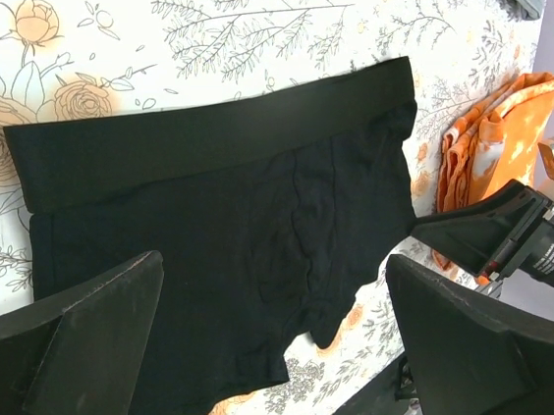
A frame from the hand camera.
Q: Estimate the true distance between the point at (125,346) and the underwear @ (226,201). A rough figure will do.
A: The distance is about 0.14m.
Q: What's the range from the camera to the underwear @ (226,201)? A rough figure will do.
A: About 0.25m.
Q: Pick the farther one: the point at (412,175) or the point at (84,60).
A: It's the point at (412,175).
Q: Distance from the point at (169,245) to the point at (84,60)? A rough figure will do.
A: ~0.10m
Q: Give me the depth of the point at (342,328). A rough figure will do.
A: That's 0.40m.
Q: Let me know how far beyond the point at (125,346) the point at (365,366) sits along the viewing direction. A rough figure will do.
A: Around 0.35m, I think.
